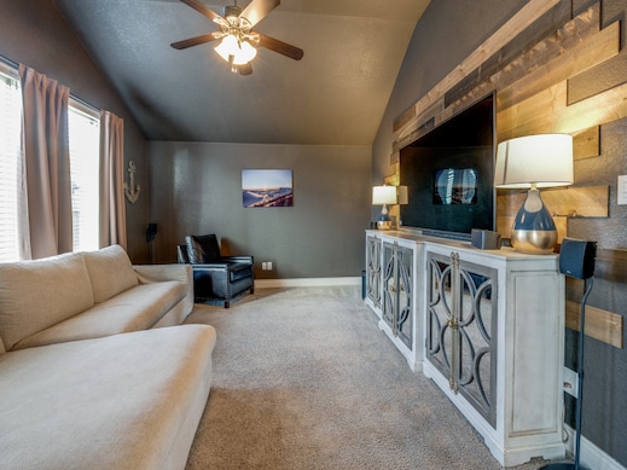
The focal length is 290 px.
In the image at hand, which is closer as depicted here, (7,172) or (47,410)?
(47,410)

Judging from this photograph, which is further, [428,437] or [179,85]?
[179,85]

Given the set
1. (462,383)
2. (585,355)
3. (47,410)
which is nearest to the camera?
(47,410)

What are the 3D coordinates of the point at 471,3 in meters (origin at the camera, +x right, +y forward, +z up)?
(1.21, 2.13, 1.77)

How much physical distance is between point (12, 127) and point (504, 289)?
11.7 ft

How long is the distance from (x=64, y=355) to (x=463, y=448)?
6.72 ft

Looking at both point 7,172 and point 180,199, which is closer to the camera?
point 7,172

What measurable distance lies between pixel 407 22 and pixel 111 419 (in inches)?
153

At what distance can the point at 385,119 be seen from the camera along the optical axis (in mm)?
4134

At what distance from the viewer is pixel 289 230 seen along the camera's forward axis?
498 cm

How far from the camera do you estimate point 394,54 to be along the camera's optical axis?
3371 millimetres

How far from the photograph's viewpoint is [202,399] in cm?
174

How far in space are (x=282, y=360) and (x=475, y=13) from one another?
305 cm

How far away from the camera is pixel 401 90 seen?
11.5 ft

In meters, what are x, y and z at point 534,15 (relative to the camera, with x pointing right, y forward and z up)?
(1.26, 1.59, 1.25)

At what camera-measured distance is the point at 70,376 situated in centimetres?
132

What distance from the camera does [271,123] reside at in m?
4.40

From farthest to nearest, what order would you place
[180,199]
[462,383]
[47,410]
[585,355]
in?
[180,199]
[462,383]
[585,355]
[47,410]

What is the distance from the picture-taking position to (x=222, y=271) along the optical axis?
382 cm

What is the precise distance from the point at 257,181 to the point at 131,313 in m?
3.11

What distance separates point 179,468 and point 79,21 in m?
4.03

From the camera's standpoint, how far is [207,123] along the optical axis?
4.37 m

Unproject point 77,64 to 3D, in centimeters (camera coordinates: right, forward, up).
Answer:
(-248, 307, 181)
